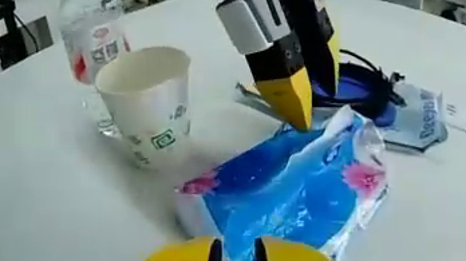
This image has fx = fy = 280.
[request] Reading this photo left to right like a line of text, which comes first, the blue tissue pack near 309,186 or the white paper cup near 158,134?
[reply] the white paper cup
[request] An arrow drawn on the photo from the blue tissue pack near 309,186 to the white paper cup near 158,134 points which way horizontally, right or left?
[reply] left
